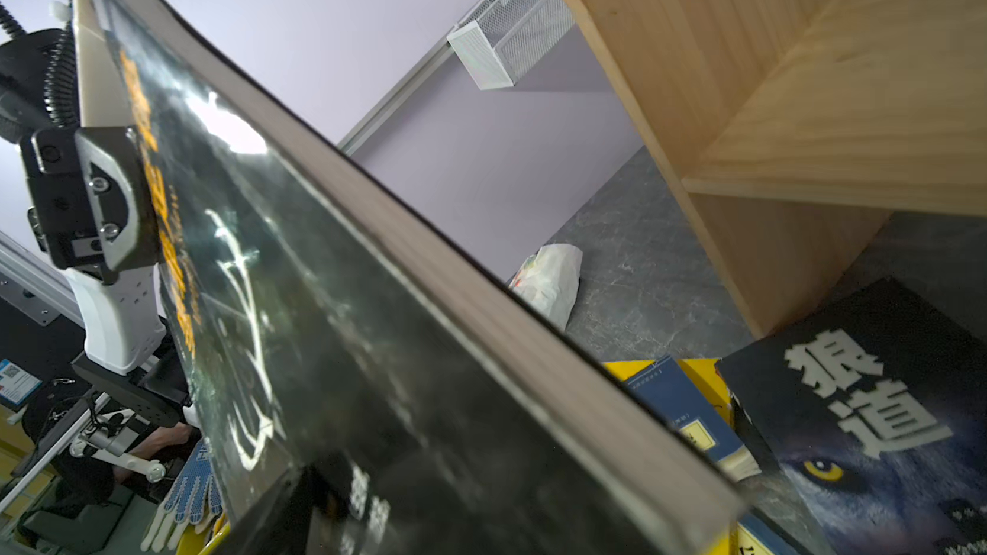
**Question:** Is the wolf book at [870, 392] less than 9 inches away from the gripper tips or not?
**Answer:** nope

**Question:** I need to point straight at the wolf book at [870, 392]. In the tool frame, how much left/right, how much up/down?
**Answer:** right 12.9 inches and down 5.2 inches

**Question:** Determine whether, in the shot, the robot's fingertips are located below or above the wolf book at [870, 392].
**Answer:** below

